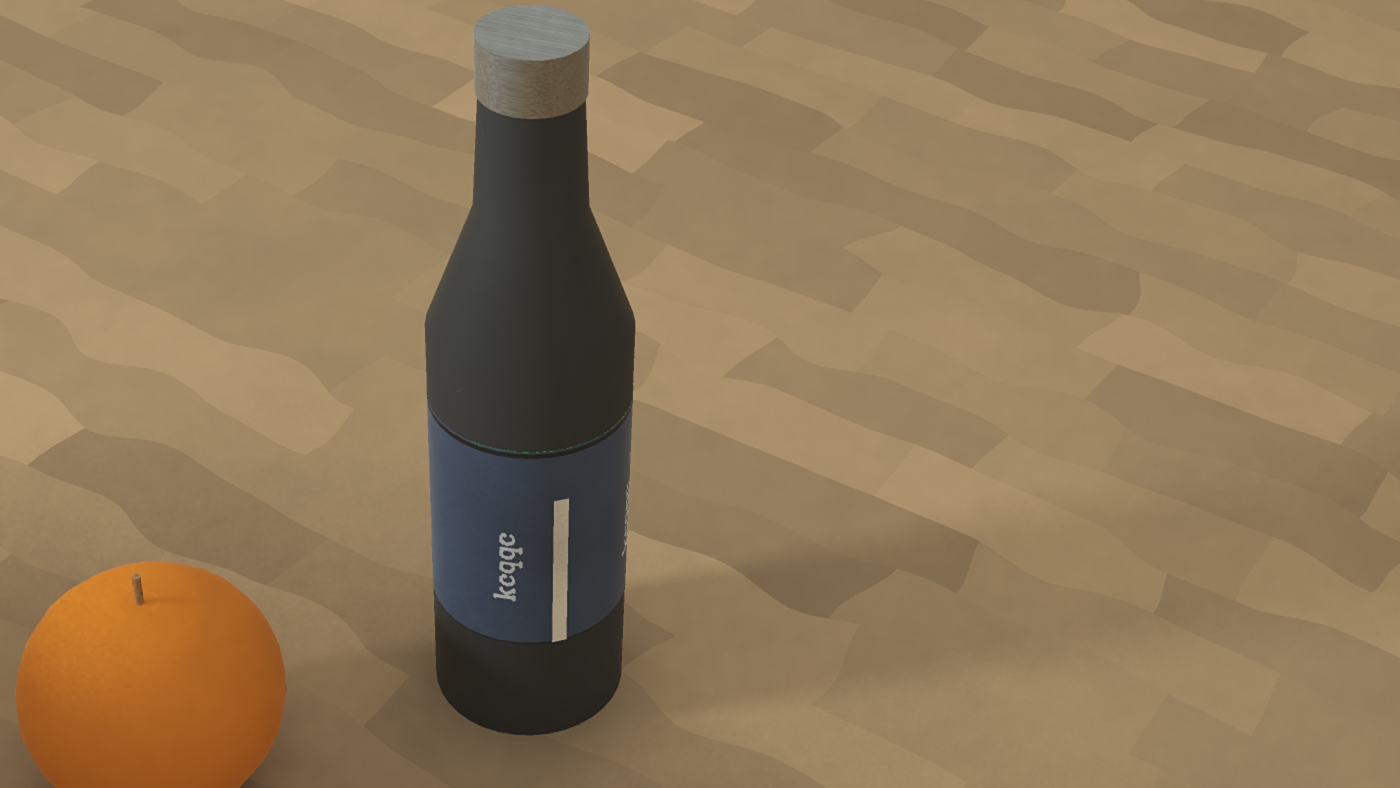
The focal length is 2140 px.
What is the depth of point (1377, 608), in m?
0.738
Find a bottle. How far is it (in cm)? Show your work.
Location: (529, 401)
Opposite edges: (426, 370), (633, 370)
Span in pixels = 633 - 426 = 207 px
Actual span ≈ 5.8 cm
Distance from the camera = focal length × actual span / span in pixels = 2140 × 5.8 / 207 = 60.0 cm
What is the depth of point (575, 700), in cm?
66.9
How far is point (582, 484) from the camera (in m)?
0.615
